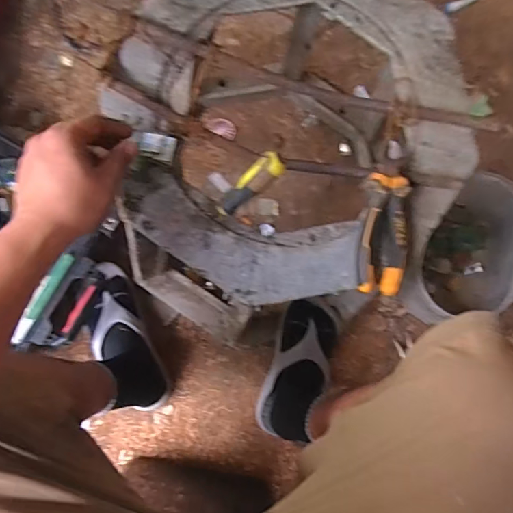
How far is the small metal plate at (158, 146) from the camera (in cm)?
45.6
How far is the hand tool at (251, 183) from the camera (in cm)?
43.4
